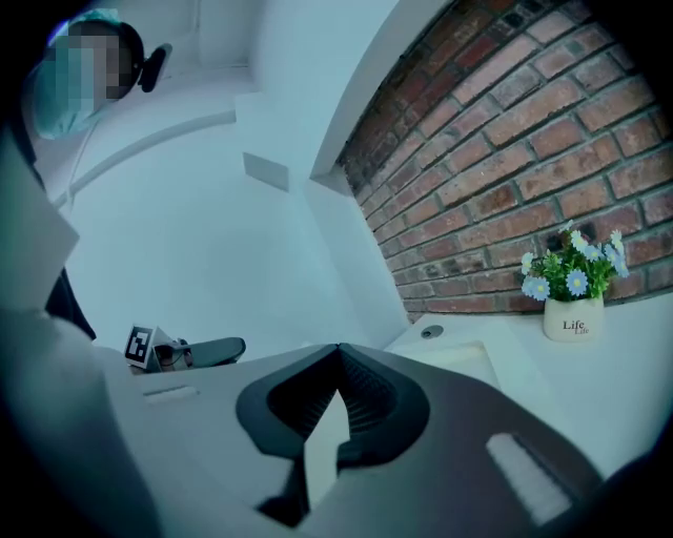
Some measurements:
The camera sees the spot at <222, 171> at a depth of 58.4cm.
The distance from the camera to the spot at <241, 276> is 54.2cm.
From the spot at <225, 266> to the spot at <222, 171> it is 46.3cm.
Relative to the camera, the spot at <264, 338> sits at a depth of 52.0cm.
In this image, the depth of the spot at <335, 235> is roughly 57.7cm.
